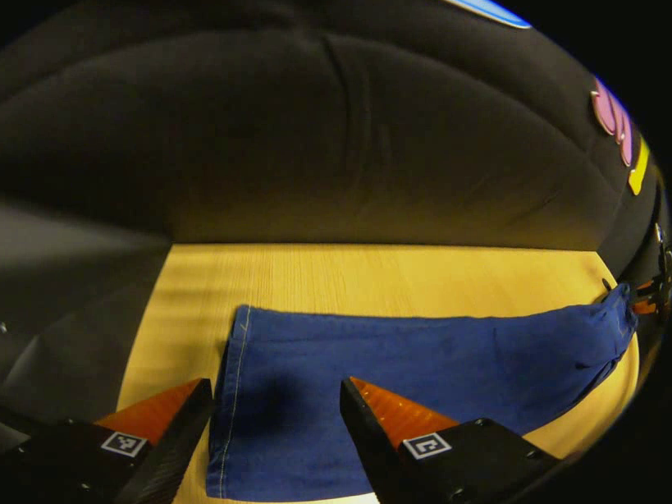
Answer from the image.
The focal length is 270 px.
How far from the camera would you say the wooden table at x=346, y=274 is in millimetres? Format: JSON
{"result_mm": 333}
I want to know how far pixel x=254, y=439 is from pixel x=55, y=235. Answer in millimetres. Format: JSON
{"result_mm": 313}
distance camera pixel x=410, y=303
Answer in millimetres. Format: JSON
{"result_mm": 315}
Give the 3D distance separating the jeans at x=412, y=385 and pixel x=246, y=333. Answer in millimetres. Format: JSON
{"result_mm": 180}
